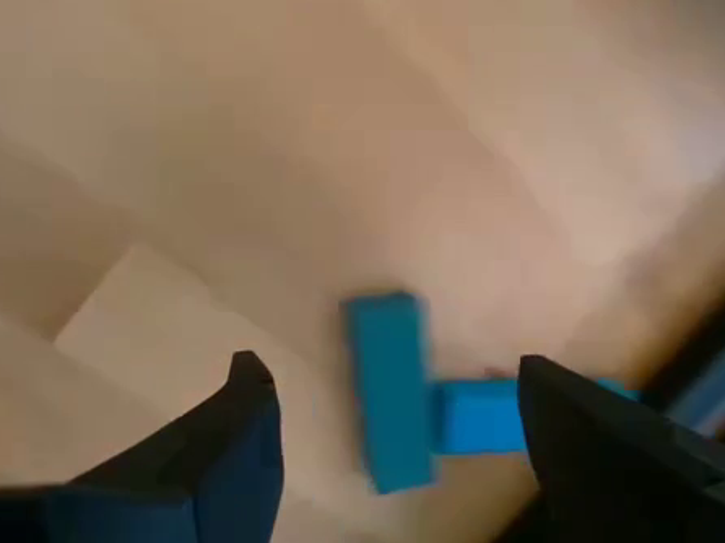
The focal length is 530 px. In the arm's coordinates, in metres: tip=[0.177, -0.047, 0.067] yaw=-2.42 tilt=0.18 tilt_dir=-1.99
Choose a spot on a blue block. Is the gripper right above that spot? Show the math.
Blue block: at (384, 317)
Where the gripper would land: (356, 284)
Offset right in the picture ≈ 0.008 m
Offset up in the picture ≈ -0.009 m
Picture right, in the arm's axes = (cos(yaw), sin(yaw)) = (cos(-2.42), sin(-2.42)) = (-0.751, -0.661)
Picture up, in the arm's axes = (-sin(yaw), cos(yaw)) = (0.661, -0.751)
Move = offset right × picture right + offset up × picture up = 0.008 × (-0.751, -0.661) + (-0.009) × (0.661, -0.751) = (-0.012, 0.001) m
Goal = tip + move = (0.177, -0.047) + (-0.012, 0.001) = (0.165, -0.046) m
Length of the move = √((-0.012)² + 0.001²) = 0.012 m
Lined up (within 0.02 m)? 0.012 < 0.02, so yes
